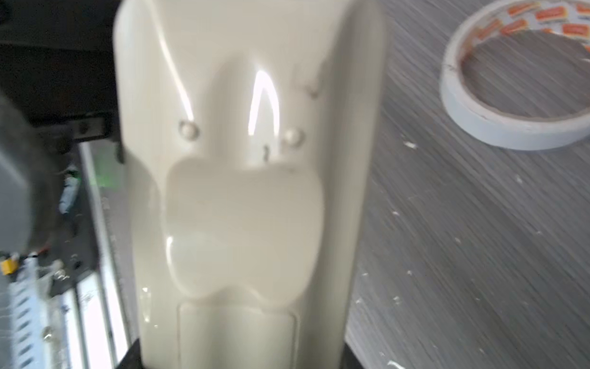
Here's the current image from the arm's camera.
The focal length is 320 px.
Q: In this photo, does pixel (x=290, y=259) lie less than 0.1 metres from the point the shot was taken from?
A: yes
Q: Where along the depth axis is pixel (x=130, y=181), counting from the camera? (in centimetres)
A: 5.7 centimetres
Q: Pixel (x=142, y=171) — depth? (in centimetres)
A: 5.4 centimetres
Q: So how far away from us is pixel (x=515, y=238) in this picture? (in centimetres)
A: 21.2 centimetres
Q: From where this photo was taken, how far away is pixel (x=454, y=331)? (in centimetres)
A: 20.5 centimetres
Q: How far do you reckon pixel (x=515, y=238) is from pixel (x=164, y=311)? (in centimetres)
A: 21.3 centimetres
